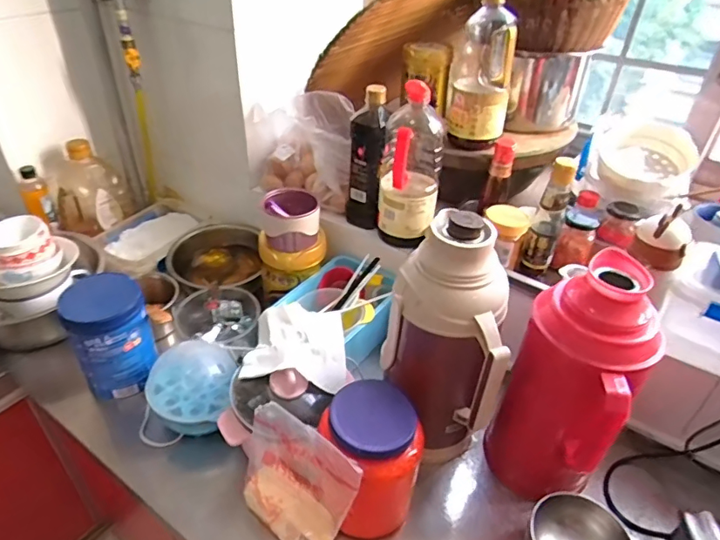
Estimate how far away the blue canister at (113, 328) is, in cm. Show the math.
Edges: (89, 275), (136, 394)
Physical size ≈ 21.1 cm
Size in the image = sqrt((136 - 89)^2 + (394 - 275)^2) = 128 px
Focal length ≈ 500 px
Depth = focal length * physical size / size in the image = 500 * 21.1 / 128 = 82.4 cm
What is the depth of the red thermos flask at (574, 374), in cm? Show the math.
Edges: (634, 258), (507, 489)
Physical size ≈ 34.7 cm
Size in the image = sqrt((634 - 507)^2 + (489 - 258)^2) = 264 px
Depth = focal length * physical size / size in the image = 500 * 34.7 / 264 = 65.7 cm
